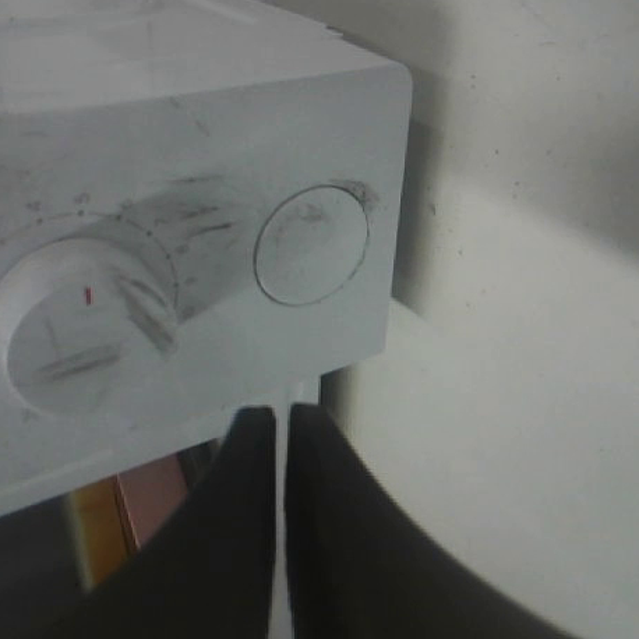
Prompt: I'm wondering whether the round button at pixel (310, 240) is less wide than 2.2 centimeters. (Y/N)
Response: N.

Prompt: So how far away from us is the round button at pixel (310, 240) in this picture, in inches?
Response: Roughly 7.1 inches from the viewpoint.

